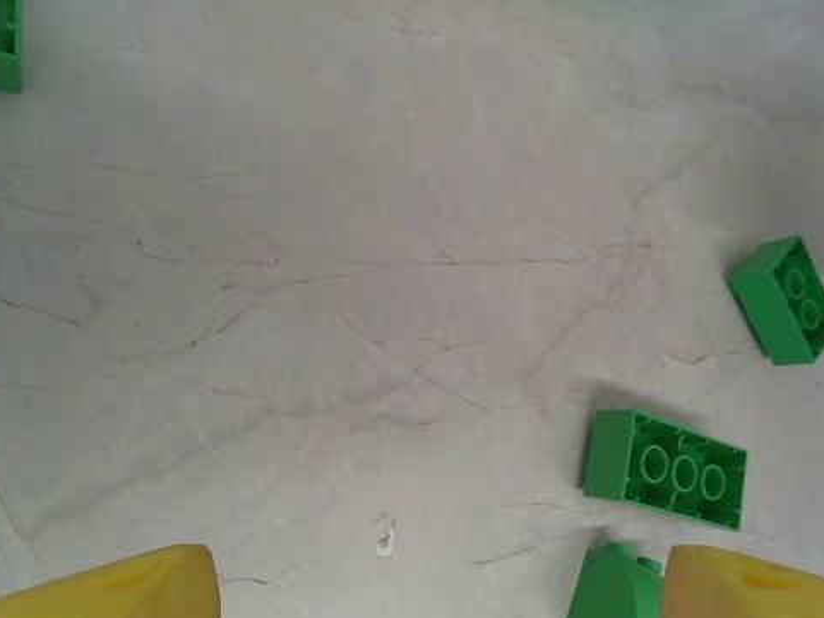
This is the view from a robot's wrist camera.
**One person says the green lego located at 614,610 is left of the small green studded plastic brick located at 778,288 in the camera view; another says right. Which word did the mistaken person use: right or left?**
right

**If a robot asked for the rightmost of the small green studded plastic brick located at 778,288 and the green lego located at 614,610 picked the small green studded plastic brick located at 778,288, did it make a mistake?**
no

